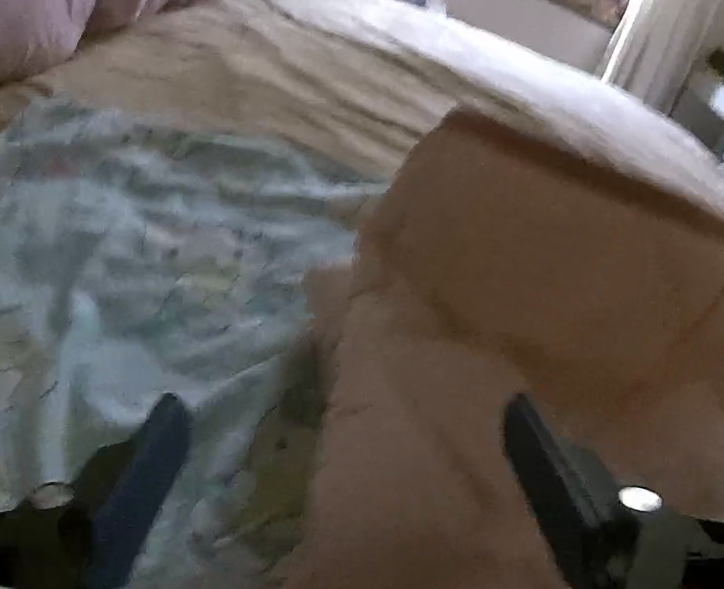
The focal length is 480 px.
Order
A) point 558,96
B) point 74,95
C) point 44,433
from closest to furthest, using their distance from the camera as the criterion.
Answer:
point 44,433 < point 74,95 < point 558,96

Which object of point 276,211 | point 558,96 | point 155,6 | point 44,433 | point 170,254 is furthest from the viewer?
point 558,96

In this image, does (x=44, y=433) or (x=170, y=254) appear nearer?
(x=44, y=433)

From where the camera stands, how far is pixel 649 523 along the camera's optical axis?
63mm

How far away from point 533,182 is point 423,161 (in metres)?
0.047

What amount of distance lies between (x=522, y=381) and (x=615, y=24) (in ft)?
9.106

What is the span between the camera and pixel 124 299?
0.275 meters

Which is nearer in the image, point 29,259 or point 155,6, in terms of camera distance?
point 29,259

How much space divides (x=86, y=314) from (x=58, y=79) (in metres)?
0.386

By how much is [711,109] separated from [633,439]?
279.3 centimetres

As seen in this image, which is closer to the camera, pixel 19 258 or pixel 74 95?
pixel 19 258

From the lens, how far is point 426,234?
194 mm

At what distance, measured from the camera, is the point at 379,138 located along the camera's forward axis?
517 millimetres

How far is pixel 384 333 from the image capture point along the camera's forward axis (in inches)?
6.99

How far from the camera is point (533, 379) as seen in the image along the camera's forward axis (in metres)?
0.181

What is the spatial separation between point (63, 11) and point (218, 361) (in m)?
0.491

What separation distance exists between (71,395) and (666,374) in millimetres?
289

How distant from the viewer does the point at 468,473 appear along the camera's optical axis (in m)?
0.141

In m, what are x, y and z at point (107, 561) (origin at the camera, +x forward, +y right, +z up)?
(0.061, -0.041, -0.044)

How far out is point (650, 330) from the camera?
179 mm

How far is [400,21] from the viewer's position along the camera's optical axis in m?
1.090

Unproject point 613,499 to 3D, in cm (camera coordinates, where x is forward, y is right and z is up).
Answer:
(7.1, 4.5, -3.6)

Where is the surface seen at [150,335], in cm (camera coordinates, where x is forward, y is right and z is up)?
(26.5, -12.5, -2.5)
